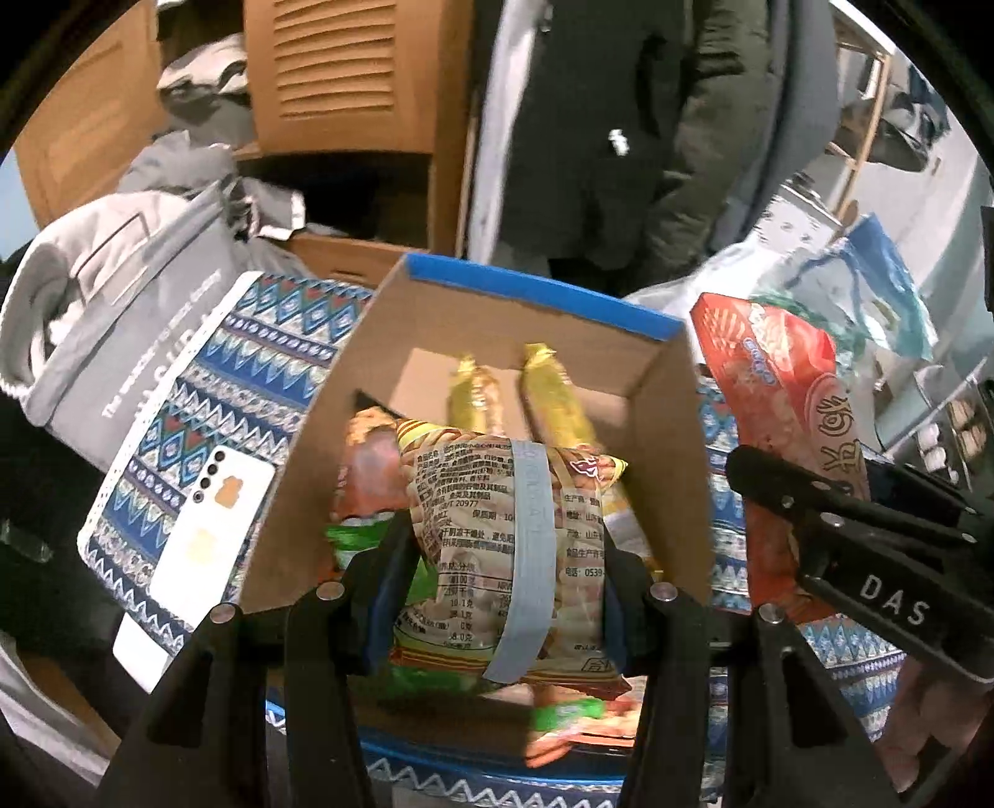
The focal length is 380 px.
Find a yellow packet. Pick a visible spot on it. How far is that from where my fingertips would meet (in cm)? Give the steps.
Where the fingertips would meet: at (493, 518), depth: about 13.1 cm
Yellow packet: at (474, 405), depth: about 27.0 cm
Forward = object depth - fingertip depth = 27.0 - 13.1 = 13.9 cm
Right of the fingertips: about -1.4 cm
Down from the fingertips: about -4.4 cm
Straight-line distance = sqrt(forward^2 + right^2 + down^2) = sqrt(13.9^2 + (-1.4)^2 + (-4.4)^2) = 14.6 cm
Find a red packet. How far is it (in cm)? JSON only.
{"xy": [771, 363], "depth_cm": 12.8}
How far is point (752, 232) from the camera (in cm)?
40.2
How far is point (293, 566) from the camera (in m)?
0.185
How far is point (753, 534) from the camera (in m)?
0.120
